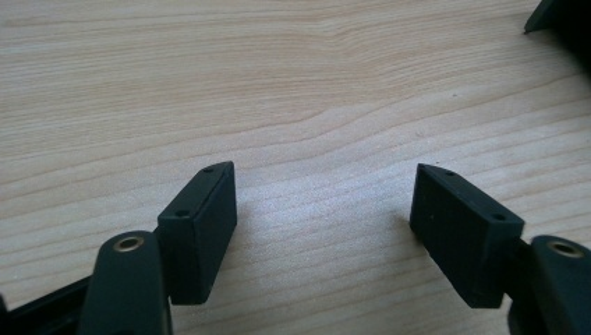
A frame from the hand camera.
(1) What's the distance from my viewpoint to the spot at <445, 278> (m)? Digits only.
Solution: 0.104
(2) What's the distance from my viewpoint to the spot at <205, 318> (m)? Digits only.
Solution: 0.097
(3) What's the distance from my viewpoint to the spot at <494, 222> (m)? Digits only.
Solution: 0.064
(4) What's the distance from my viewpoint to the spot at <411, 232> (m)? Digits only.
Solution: 0.111
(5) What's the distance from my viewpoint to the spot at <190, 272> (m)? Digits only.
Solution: 0.069
